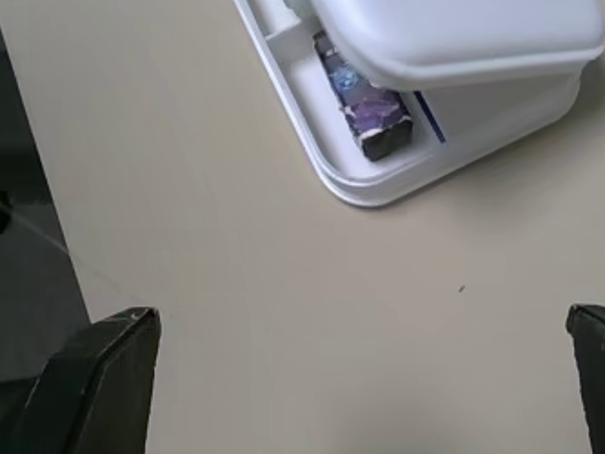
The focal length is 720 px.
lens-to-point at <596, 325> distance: 11.3 cm
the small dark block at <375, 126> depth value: 21.6 cm
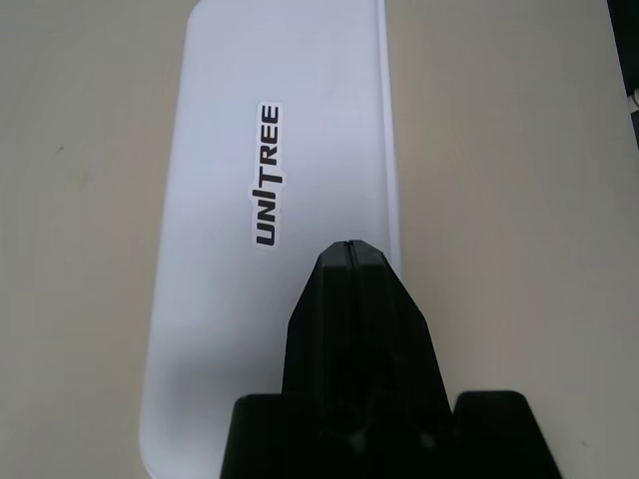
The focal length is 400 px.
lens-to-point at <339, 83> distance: 15.6 cm
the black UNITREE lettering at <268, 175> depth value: 14.1 cm
